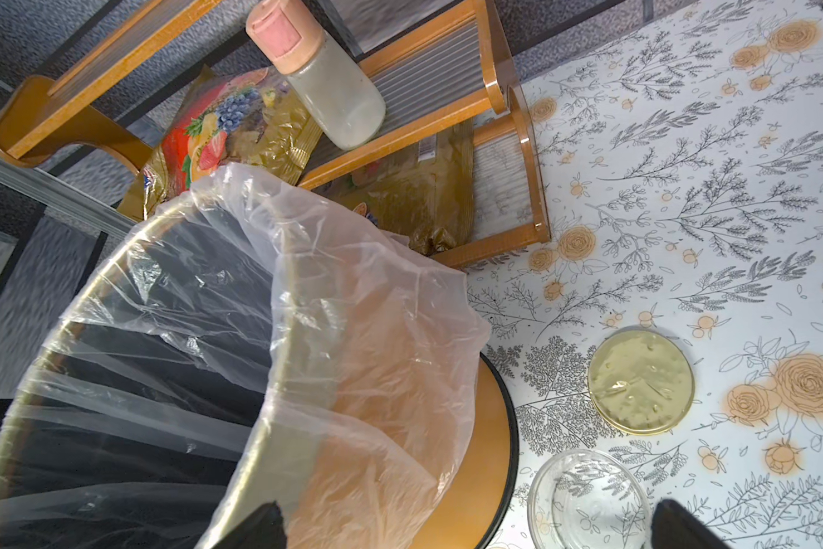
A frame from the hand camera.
### Swinging the camera right or left would put the loose lid closer to the centre of view. Which is it? Return JSON.
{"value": "right"}

### Suppose a robot must pull the empty jar, not push it, so it ends up further off-centre in the image. Which side of the empty jar should the gripper hold, right or left? Return JSON.
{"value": "right"}

### To approach the empty jar, should a gripper at the image's centre head right or left in the picture? Return JSON.
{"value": "right"}

### To slide the loose lid away from the centre of the photo, which side of it should you push on, left or right? Return JSON.
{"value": "left"}

